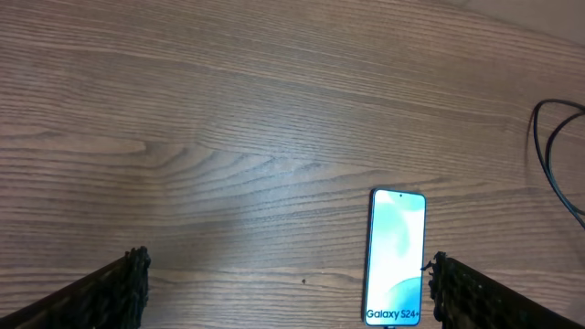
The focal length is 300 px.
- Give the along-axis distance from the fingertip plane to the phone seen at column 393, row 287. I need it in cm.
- Estimated 17.9 cm.
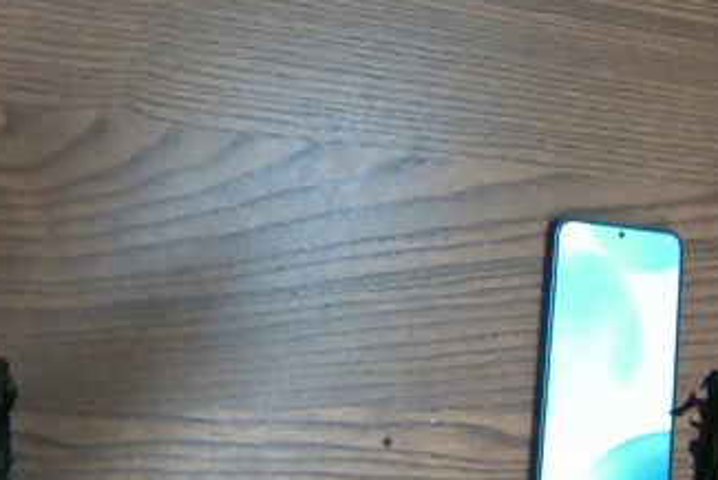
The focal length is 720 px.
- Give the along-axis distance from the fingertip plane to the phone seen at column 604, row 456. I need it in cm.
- Estimated 17.9 cm.
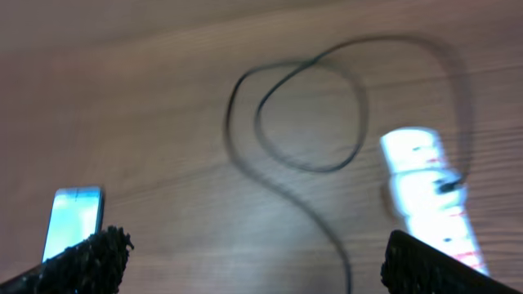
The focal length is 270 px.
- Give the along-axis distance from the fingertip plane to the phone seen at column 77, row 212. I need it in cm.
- Estimated 22.0 cm.
